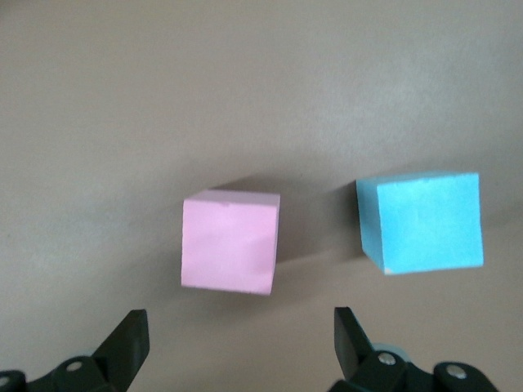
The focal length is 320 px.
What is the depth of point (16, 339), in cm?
30.1
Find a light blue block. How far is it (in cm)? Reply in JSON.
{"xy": [420, 218], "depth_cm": 19.6}
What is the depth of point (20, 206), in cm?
28.5
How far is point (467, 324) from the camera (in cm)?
25.9
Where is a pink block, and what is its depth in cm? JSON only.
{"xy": [230, 240], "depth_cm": 20.8}
